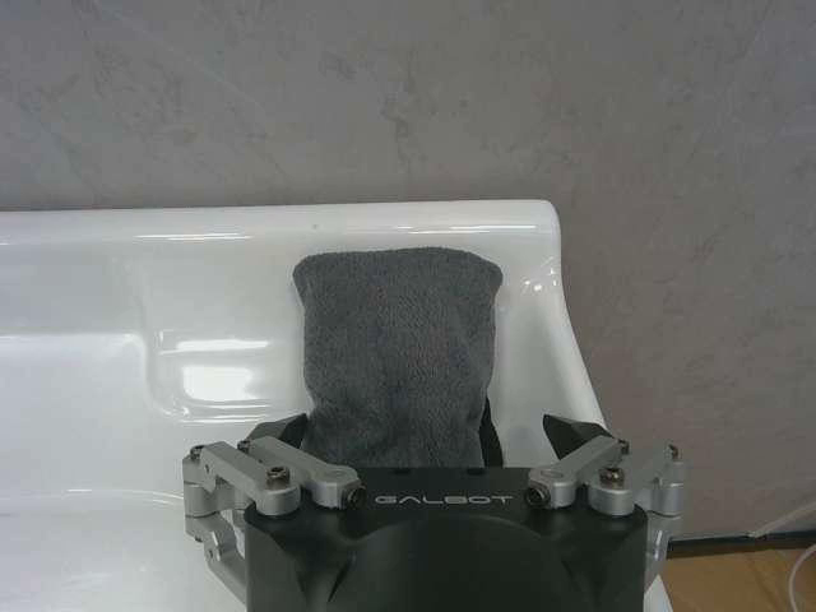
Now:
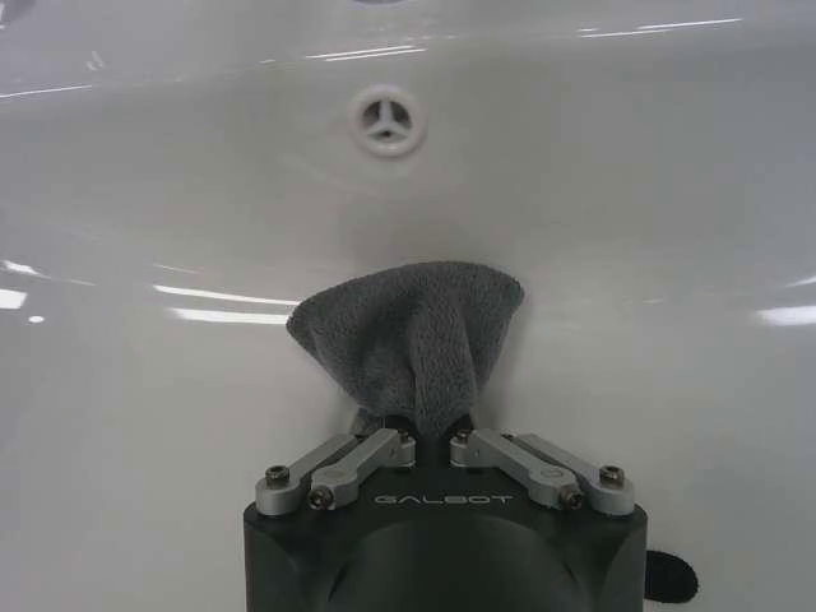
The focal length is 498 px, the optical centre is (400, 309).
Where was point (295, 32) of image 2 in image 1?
out of view
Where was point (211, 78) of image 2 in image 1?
out of view
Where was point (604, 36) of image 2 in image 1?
out of view
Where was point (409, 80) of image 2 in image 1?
out of view
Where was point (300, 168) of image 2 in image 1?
out of view
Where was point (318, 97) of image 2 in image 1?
out of view
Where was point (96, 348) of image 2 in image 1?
out of view
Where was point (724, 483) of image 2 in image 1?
out of view
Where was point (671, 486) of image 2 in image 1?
out of view
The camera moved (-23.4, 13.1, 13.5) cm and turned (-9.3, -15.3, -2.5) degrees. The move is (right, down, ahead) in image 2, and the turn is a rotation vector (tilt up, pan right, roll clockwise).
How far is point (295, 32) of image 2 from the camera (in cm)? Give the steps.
Same point in image 1: out of view, so can't triangulate
Estimated depth: about 18.5 cm
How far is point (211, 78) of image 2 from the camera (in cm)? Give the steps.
Same point in image 1: out of view, so can't triangulate
Estimated depth: about 19.1 cm
